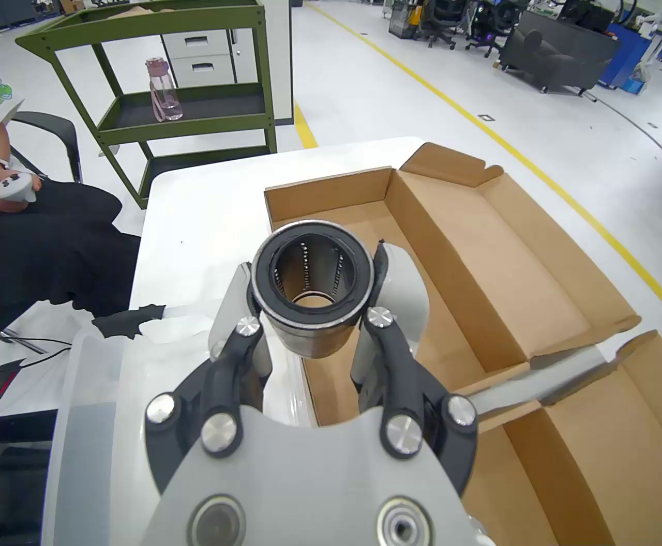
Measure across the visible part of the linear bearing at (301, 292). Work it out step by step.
Actual span: about 5.2 cm
Edge pixels: (266, 315), (367, 252)
Apparent span = sqrt((367 - 266)^2 + (315 - 252)^2) = 119 px
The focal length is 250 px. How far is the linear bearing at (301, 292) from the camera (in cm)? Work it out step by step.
Depth = focal length * actual span / apparent span = 250 * 5.2 / 119 = 10.9 cm
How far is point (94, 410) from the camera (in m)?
0.211
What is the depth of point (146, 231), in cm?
40.9
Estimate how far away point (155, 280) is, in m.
0.356
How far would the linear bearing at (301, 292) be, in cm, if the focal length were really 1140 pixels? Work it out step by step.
Depth = focal length * actual span / apparent span = 1140 * 5.2 / 119 = 49.8 cm
